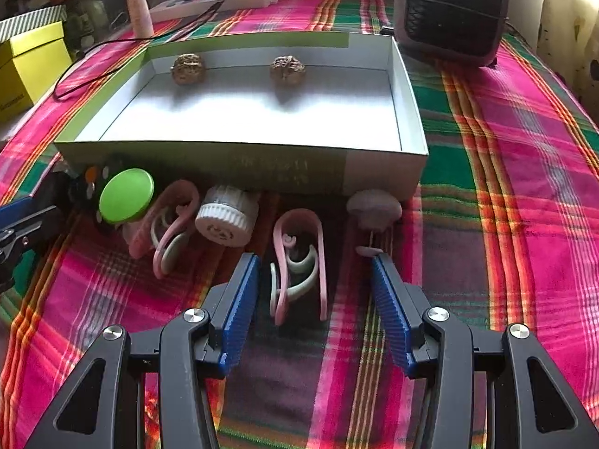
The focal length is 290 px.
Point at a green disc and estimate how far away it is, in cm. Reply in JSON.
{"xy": [128, 194], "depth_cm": 11.8}
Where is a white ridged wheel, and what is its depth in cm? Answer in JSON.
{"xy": [228, 213], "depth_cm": 11.6}
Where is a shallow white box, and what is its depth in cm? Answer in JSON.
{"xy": [347, 131], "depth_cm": 18.0}
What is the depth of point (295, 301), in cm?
11.6
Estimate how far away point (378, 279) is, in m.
0.107
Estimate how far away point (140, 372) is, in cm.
6.0
